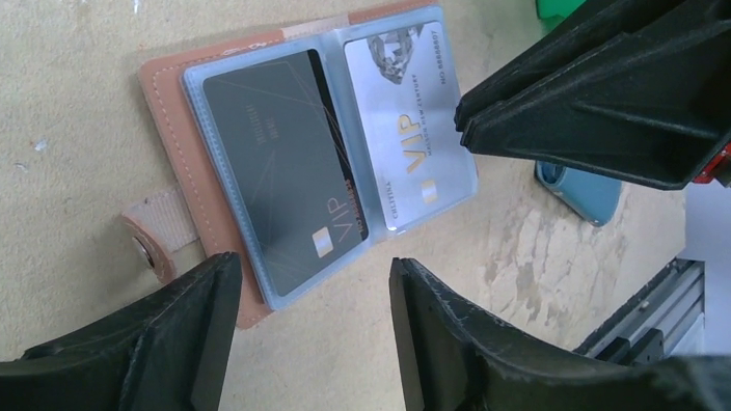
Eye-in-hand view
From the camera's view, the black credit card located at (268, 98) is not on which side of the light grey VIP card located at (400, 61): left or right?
right
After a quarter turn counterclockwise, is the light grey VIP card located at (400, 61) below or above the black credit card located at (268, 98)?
above
